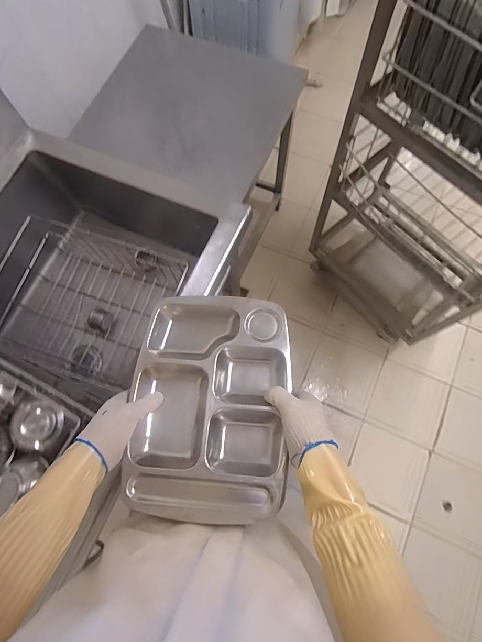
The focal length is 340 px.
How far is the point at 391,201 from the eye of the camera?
3.848 ft

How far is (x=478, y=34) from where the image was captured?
0.556 meters

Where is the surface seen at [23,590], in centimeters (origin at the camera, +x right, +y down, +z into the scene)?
(-25.5, 31.8, 39.5)

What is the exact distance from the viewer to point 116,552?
41.7 cm

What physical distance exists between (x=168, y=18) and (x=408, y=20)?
47.87 inches

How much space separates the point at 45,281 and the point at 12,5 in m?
0.788

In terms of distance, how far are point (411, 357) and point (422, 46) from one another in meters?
1.259

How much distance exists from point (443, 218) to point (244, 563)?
111.9 centimetres

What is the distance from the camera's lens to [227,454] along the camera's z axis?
0.532 m

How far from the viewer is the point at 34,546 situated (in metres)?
0.408

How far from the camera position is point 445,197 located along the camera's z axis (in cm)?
106.4

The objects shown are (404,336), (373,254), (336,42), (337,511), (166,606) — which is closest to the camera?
(166,606)

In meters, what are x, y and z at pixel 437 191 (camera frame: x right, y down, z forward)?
(0.627, -0.413, 1.074)

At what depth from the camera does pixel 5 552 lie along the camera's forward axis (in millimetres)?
391

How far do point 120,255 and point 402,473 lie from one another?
1467 millimetres

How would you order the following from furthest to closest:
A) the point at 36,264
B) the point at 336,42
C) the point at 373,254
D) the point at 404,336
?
the point at 336,42
the point at 373,254
the point at 404,336
the point at 36,264

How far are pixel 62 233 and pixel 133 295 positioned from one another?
31.3cm

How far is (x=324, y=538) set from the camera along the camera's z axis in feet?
1.376

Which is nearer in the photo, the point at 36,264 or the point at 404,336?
the point at 36,264

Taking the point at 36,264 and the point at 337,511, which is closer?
the point at 337,511

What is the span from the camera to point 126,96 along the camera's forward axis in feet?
3.521

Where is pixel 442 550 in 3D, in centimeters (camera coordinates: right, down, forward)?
(84.3, 95.7, 140.3)

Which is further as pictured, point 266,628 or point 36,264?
point 36,264
